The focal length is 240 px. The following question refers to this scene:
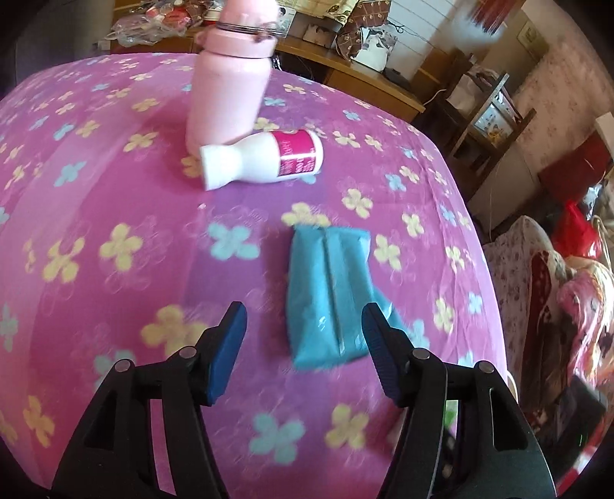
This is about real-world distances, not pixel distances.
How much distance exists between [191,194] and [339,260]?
0.451 ft

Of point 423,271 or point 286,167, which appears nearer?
point 286,167

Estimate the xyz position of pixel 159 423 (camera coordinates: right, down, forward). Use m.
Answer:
(-0.089, 0.106, 0.096)

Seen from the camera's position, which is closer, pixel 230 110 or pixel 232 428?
pixel 232 428

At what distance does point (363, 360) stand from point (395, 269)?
0.332 ft

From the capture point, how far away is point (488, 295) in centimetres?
27.8

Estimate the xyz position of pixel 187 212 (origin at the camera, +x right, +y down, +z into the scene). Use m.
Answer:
(-0.096, -0.032, 0.177)

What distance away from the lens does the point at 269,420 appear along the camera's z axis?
12.3 cm

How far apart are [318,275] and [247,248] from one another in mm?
60

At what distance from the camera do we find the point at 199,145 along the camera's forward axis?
0.190 m

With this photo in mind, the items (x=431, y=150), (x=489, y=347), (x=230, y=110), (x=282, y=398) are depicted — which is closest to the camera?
(x=282, y=398)

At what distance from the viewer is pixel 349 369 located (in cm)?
16.0

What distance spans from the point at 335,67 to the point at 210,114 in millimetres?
1092

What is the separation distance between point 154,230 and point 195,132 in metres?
0.097

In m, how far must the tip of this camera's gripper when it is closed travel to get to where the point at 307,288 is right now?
0.032

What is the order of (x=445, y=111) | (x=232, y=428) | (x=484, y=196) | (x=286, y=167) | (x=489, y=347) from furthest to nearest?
(x=484, y=196)
(x=445, y=111)
(x=489, y=347)
(x=286, y=167)
(x=232, y=428)

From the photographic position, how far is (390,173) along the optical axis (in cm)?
32.1

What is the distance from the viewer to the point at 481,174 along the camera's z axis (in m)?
1.097

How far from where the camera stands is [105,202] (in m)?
0.150

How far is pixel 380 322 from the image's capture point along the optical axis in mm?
99

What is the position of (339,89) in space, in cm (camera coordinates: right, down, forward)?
(17.9, -81.9, 98.6)

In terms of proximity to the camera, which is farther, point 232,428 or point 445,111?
point 445,111

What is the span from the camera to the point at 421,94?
1153 millimetres

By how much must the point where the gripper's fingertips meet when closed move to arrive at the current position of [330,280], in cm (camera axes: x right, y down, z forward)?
(1.9, -1.4, 3.5)

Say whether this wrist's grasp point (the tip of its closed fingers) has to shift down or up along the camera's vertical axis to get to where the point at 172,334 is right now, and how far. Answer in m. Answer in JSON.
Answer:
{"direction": "down", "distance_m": 0.019}

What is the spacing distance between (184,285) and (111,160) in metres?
0.167

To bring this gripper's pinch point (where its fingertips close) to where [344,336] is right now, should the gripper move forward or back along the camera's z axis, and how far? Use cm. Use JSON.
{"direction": "forward", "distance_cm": 2.0}
